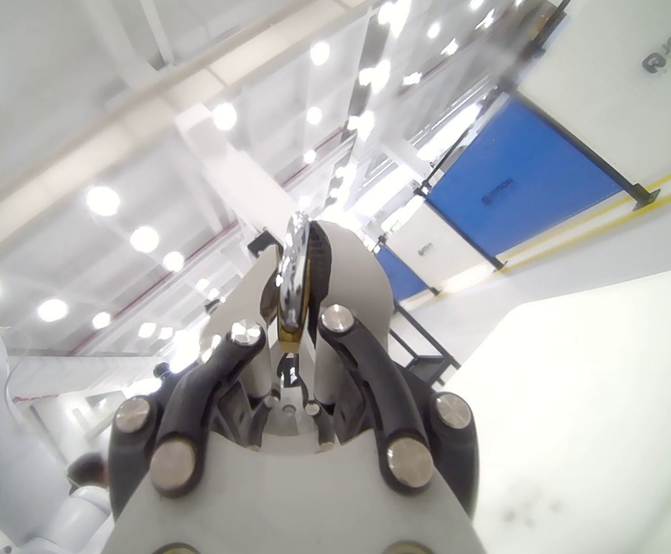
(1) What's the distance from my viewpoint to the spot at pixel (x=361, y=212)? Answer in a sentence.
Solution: The spot at pixel (x=361, y=212) sits about 559 centimetres away.
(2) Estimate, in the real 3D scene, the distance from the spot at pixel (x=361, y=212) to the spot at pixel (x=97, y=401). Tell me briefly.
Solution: Roughly 575 centimetres.
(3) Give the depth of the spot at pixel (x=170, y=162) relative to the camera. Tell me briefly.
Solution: Around 321 centimetres.
